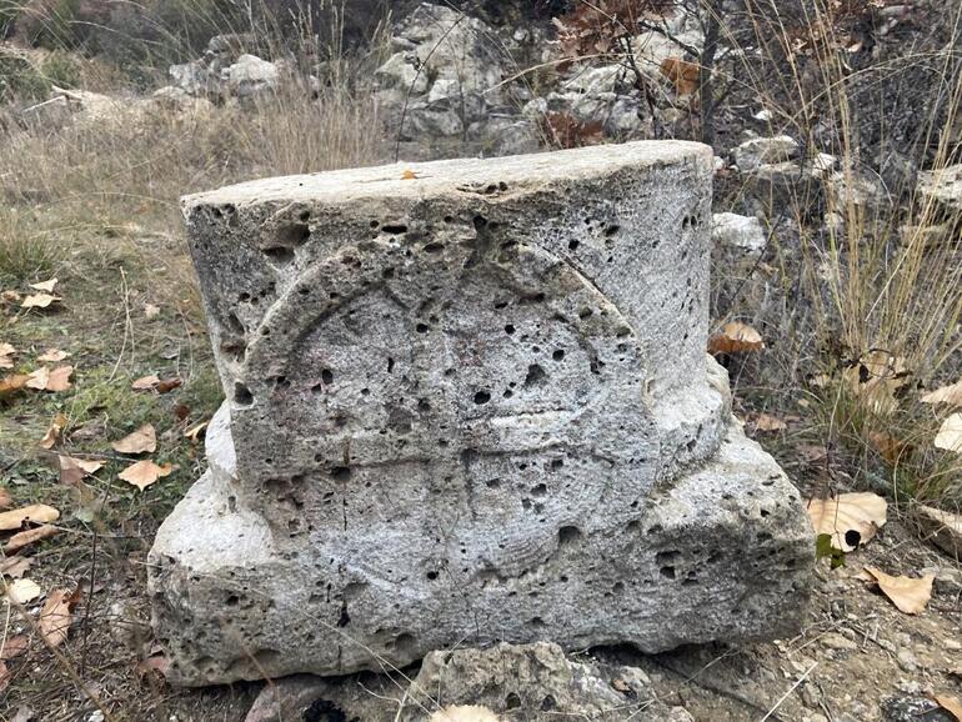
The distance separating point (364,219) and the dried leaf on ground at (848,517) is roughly 0.546m.
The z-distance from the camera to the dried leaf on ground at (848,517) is 0.995m.
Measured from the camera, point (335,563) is 0.787m away.
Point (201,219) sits 0.734m from the camera.
